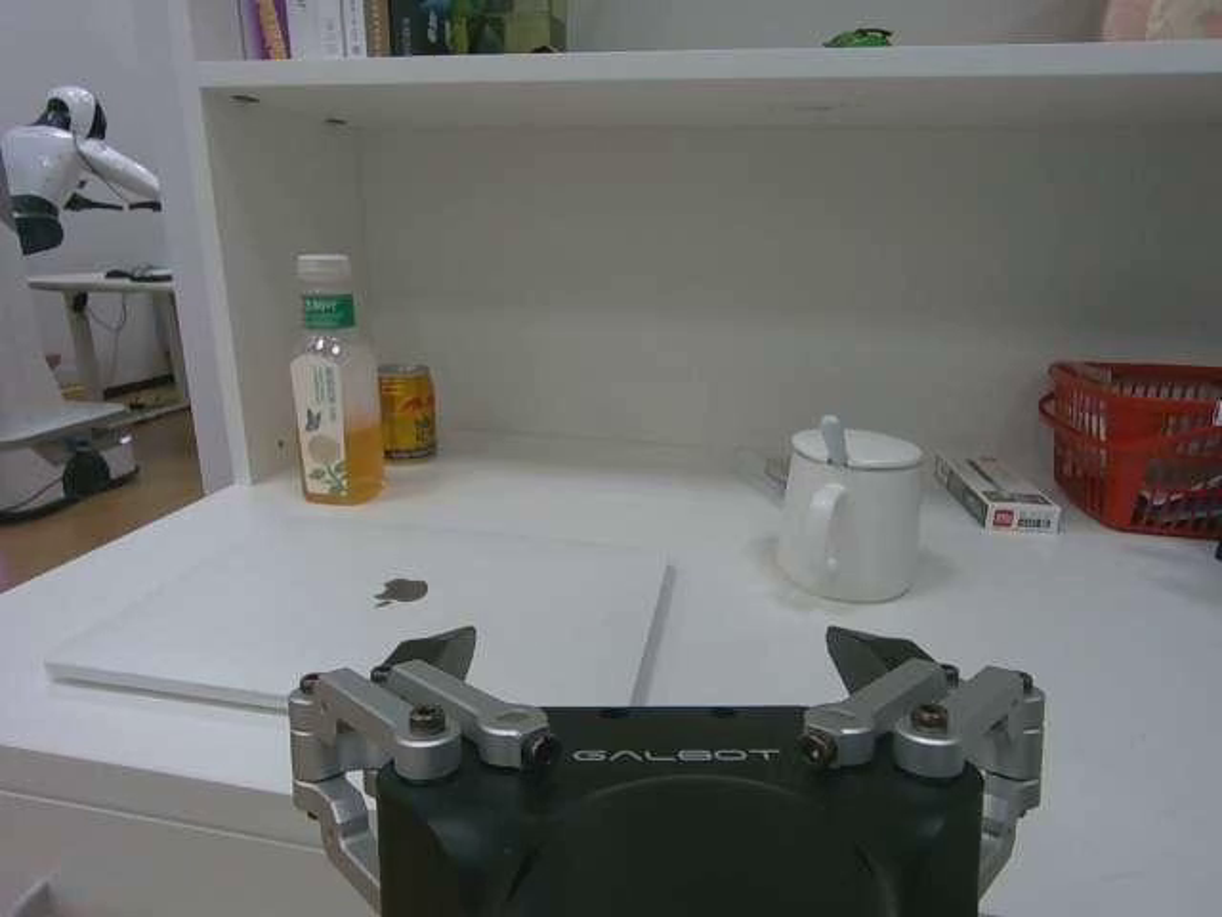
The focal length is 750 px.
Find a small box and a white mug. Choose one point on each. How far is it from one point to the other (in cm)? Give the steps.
Small box: pixel (1003, 501), depth ≈ 60.8 cm
White mug: pixel (850, 524), depth ≈ 46.9 cm
Difference across the image ≈ 16.9 cm
Depth difference = 60.8 − 46.9 = 13.9 cm
Straight-line distance = √(difference across the image² + depth difference²) = √(16.9² + 13.9²) = 21.9 cm
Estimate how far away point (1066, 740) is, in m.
0.356
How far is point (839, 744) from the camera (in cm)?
12.6
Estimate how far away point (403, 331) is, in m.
0.848
